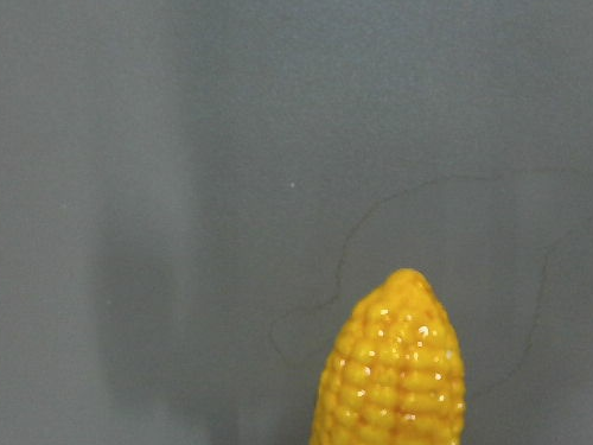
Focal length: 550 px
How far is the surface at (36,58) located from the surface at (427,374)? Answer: 14.6cm
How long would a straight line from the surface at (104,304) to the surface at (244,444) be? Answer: 6.3cm
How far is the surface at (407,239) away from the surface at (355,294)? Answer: 2.4cm
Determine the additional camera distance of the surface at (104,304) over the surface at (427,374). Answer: 4.6cm
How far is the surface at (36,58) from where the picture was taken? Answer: 17.0cm
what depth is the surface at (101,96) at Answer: 17.0cm
